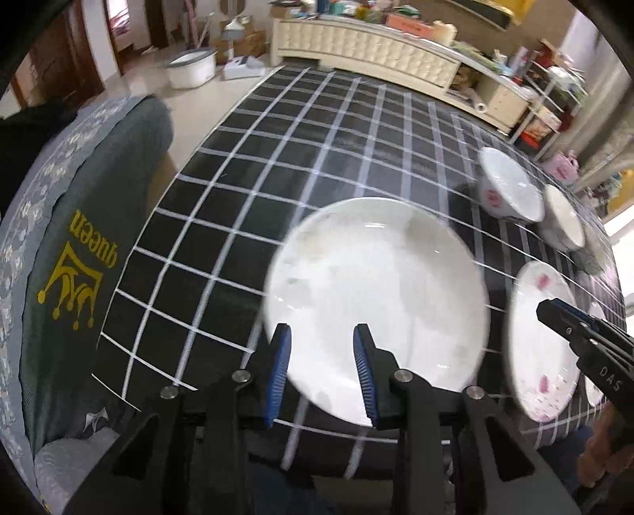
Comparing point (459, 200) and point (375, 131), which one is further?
point (375, 131)

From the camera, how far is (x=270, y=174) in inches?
9.22

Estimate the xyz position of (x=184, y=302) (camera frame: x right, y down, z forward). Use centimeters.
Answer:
(-11.2, 3.0, 17.6)

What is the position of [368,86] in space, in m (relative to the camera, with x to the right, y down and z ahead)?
(0.086, -0.322, 0.344)

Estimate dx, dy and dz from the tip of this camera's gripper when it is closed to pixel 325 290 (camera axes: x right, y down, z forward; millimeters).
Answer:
(4, -16, 57)

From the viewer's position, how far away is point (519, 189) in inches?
9.49

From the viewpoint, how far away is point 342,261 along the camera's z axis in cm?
19.5

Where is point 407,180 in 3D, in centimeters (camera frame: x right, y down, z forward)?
(9.9, -9.8, 25.5)

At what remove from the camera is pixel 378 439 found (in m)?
0.15

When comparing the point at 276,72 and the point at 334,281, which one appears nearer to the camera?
the point at 334,281

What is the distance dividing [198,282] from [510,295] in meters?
0.32

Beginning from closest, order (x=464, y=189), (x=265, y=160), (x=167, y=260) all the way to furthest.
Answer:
(x=167, y=260) → (x=265, y=160) → (x=464, y=189)

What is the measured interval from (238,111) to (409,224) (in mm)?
274

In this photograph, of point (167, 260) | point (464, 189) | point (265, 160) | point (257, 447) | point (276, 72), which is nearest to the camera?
point (257, 447)

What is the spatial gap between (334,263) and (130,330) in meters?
0.19

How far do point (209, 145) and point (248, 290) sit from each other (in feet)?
0.63

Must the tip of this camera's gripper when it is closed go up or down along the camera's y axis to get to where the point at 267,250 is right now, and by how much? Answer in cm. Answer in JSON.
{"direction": "up", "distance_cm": 4.7}

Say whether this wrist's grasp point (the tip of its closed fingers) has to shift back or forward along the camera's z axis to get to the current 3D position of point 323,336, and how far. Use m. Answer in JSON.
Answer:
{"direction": "forward", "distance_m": 0.043}

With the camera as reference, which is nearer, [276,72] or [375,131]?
[375,131]

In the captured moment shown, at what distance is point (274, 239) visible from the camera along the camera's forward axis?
0.679 feet

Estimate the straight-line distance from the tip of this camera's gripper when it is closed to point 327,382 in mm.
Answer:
50

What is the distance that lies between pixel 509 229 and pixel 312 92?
0.35m

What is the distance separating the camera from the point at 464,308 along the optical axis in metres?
0.17

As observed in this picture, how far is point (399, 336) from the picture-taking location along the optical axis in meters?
0.18

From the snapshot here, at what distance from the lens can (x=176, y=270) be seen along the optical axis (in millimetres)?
185

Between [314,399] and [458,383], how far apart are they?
0.358ft

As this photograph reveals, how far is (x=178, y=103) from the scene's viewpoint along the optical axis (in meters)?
0.93
